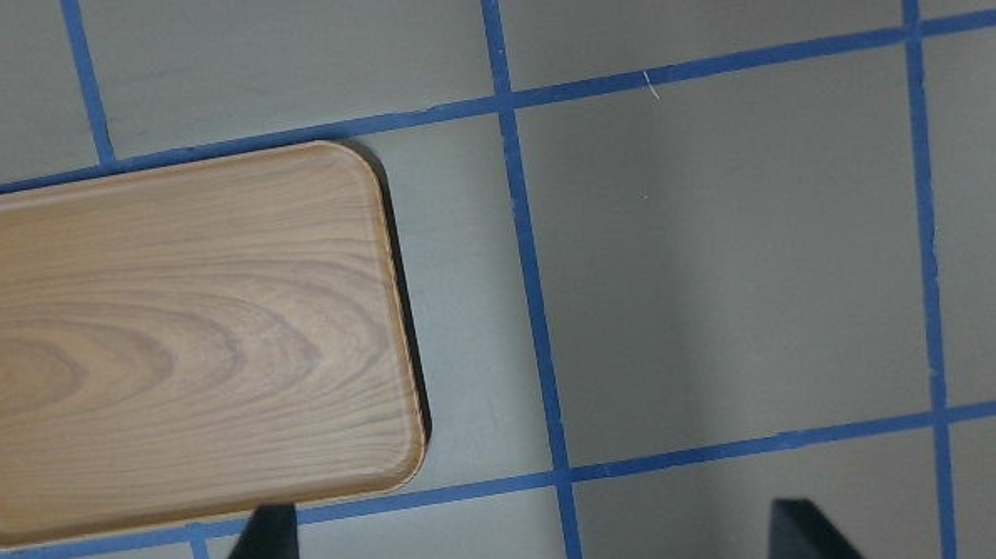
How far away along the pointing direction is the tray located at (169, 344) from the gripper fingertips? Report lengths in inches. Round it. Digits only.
13

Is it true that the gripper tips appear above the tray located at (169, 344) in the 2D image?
no

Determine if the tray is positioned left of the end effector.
yes

